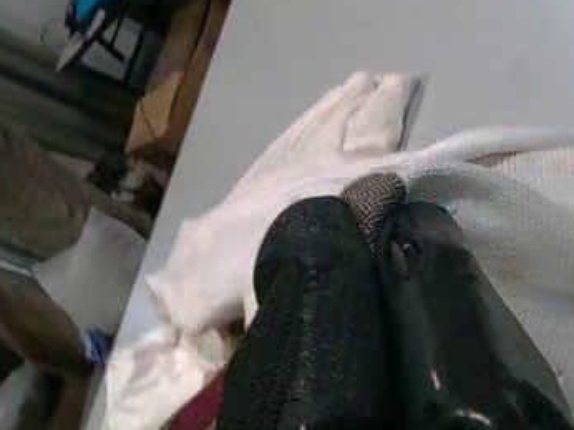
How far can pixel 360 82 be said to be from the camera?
456 millimetres

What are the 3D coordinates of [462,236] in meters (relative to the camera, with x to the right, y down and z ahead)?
(0.023, 0.003, 0.088)

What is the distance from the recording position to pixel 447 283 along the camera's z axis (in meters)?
0.07

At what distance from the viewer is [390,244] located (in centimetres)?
8.8

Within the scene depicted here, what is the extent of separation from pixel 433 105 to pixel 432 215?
0.33m

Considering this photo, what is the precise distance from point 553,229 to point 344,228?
0.05 meters

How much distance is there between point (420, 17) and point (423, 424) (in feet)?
1.40

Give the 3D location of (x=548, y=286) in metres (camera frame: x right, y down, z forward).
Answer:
(0.045, 0.012, 0.117)

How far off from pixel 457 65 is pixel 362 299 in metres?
0.35

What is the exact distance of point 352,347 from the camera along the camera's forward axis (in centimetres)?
6.7

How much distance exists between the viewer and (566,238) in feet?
0.38

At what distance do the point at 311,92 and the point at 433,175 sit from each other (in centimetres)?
46.2

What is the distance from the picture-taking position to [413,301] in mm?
73

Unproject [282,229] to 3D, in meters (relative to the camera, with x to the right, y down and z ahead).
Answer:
(-0.001, 0.002, 0.090)

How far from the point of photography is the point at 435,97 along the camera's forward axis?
16.00 inches

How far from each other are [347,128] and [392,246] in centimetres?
35.4

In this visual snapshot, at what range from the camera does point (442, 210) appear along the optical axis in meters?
0.09

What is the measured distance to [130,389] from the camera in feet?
1.24
